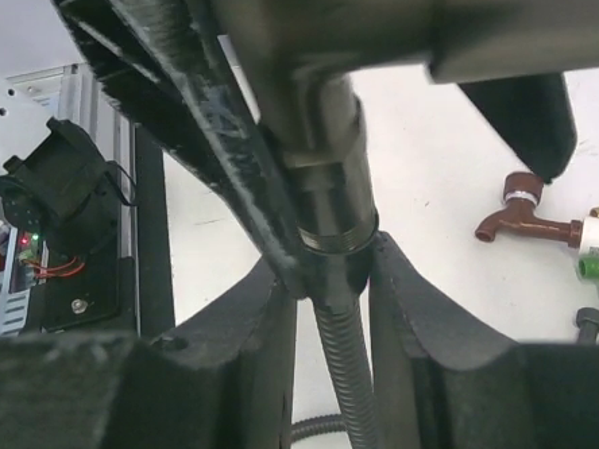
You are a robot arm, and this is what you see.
How far off is the dark flexible hose located at column 340, row 328 from the hand's fingertips (centimetres)? Format: JSON -> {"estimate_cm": 2.4}
